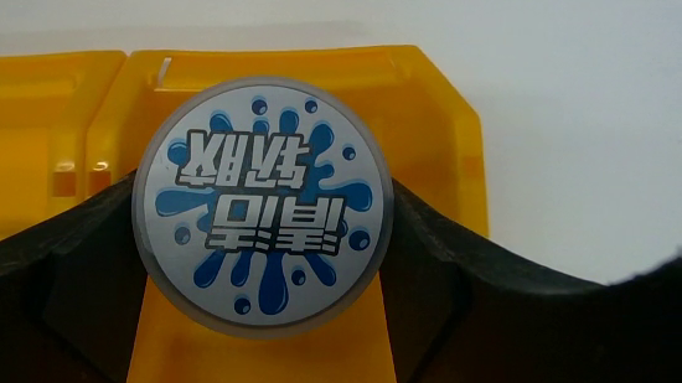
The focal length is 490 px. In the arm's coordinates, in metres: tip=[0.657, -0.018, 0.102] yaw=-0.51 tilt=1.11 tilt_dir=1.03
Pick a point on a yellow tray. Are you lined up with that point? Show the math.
Yellow tray: at (3, 141)
Going straight down, the gripper lands at: (265, 185)
Gap right in the picture ≈ -0.115 m
Gap up in the picture ≈ 0.024 m
Picture right, in the arm's axes = (cos(yaw), sin(yaw)) = (cos(-0.51), sin(-0.51)) = (0.873, -0.488)
Picture up, in the arm's axes = (-sin(yaw), cos(yaw)) = (0.488, 0.873)
Move = gap right × picture right + gap up × picture up = -0.115 × (0.873, -0.488) + 0.024 × (0.488, 0.873) = (-0.089, 0.077) m
Target = tip + move = (0.657, -0.018) + (-0.089, 0.077) = (0.568, 0.059) m
Distance to move = √((-0.089)² + 0.077²) = 0.118 m
Lined up (within 0.02 m)? 0.118 ≥ 0.02, so no
